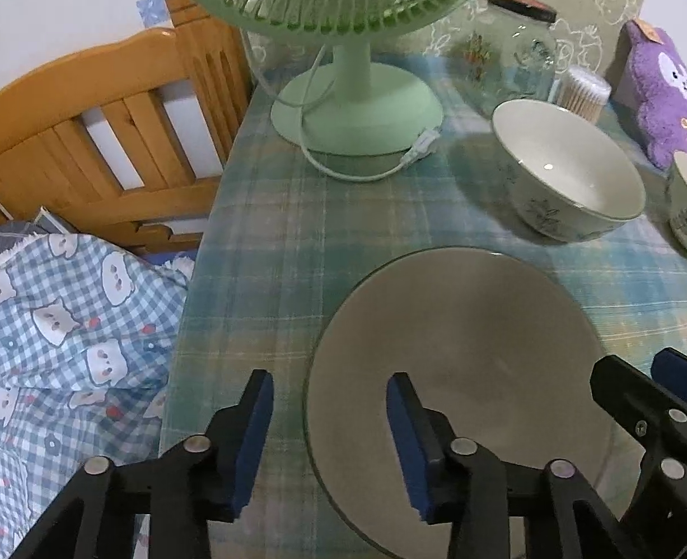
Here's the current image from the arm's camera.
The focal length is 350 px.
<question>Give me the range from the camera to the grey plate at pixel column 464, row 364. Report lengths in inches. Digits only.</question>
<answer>6.1</answer>
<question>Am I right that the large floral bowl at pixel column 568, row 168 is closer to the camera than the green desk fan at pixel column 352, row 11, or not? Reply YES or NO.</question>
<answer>NO.</answer>
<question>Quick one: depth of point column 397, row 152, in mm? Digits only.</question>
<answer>281</answer>
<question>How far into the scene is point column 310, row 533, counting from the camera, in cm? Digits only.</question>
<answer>14.1</answer>
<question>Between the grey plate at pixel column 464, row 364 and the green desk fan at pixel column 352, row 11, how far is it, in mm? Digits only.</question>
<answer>200</answer>
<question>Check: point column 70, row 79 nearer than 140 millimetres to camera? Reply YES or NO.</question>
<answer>NO.</answer>
